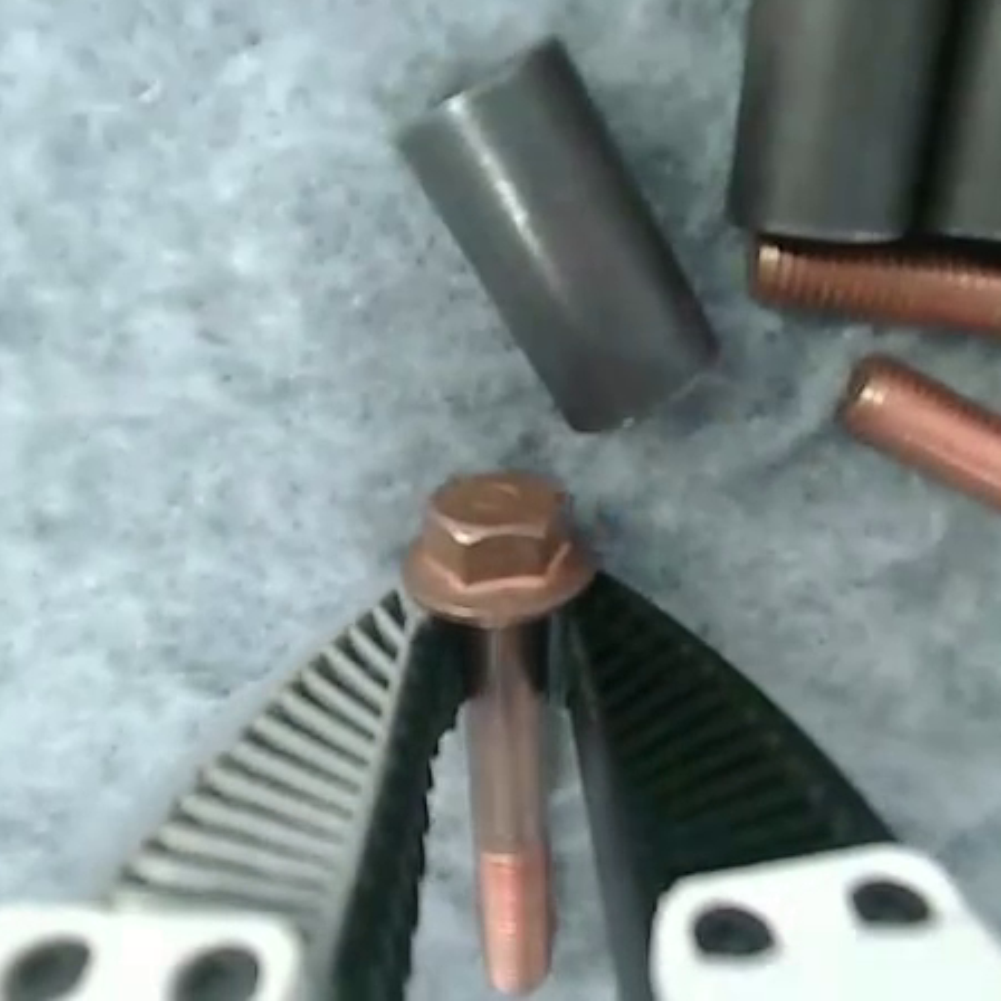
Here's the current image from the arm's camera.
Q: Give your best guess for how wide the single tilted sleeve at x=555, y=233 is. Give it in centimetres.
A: I'd say 1.7 cm.
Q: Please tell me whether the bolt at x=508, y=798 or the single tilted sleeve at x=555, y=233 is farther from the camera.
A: The bolt sits farther back.
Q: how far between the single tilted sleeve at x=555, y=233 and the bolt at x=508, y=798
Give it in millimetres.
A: Roughly 68 mm.
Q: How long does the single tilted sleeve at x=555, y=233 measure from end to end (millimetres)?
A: Probably 34 mm.
